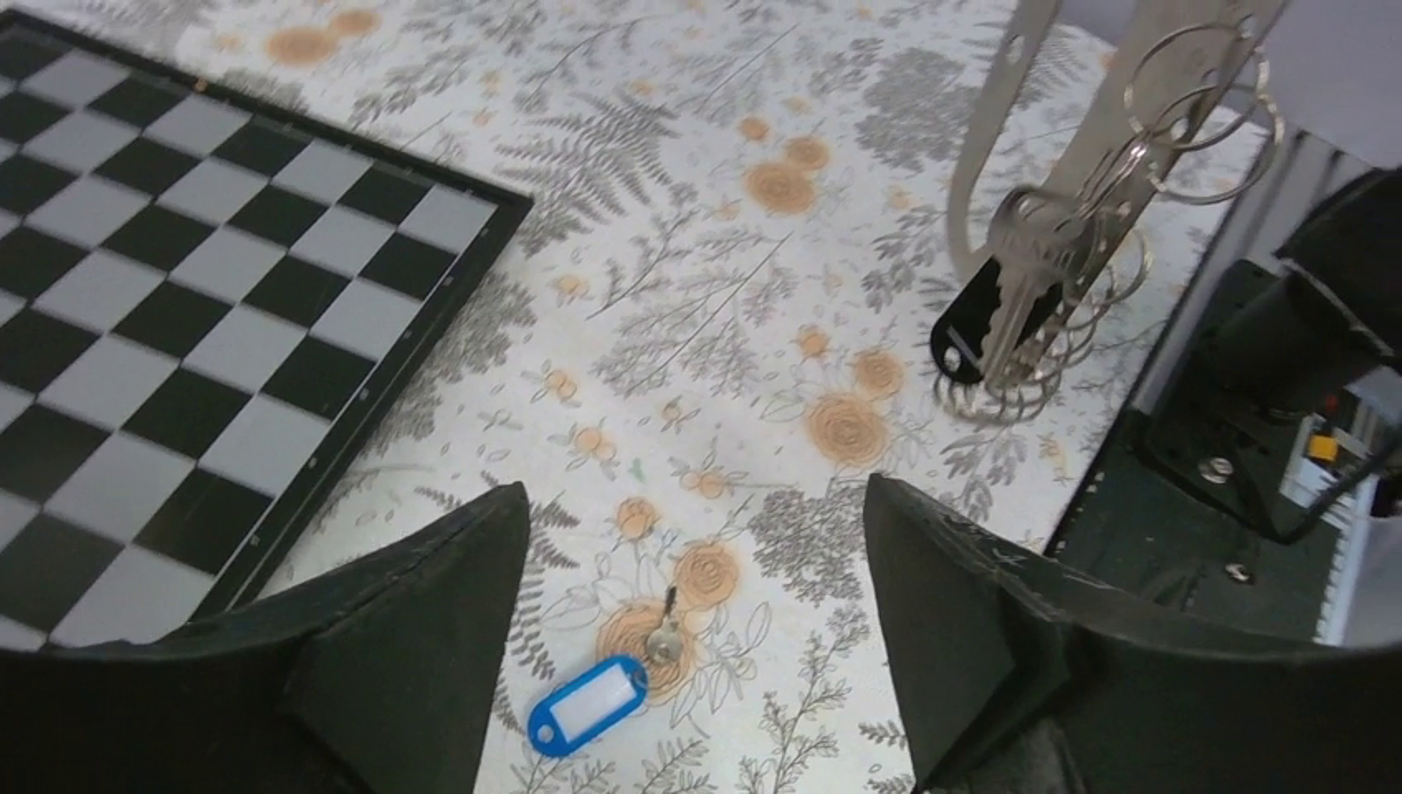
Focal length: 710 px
<question>What would the blue tag measure tip to tip, in cm?</question>
<answer>5 centimeters</answer>
<question>For my lab report, what is the width of the blue tag, in cm?</question>
<answer>2 centimeters</answer>
<question>What is the Euclidean distance between the blue tag located at (581, 710) and the key located at (663, 640), in cm?</question>
<answer>4 centimeters</answer>
